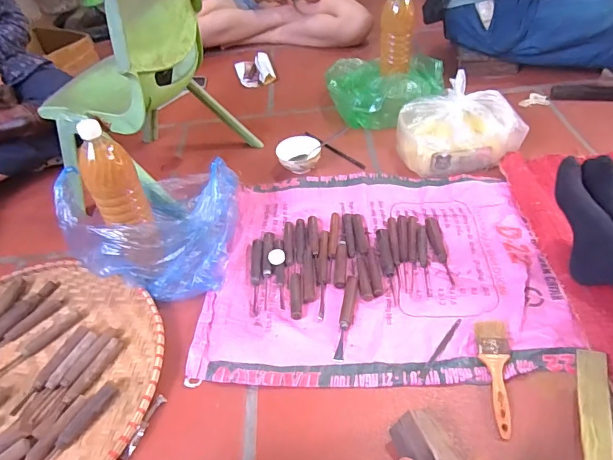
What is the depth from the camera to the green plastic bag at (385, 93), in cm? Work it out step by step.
Edges: (329, 95), (444, 88)
Actual span across the view ≈ 32.3 cm
Span in the image = √((444 − 329)² + (95 − 88)²) = 115 px
Focal length ≈ 450 px
Depth = focal length × actual span / span in the image = 450 × 32.3 / 115 = 126.4 cm
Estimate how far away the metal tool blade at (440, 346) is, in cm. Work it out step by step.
Edges: (460, 319), (420, 378)
Actual span across the view ≈ 11.6 cm
Span in the image = √((460 − 420)² + (378 − 319)²) = 71 px
Depth = focal length × actual span / span in the image = 450 × 11.6 / 71 = 73.5 cm
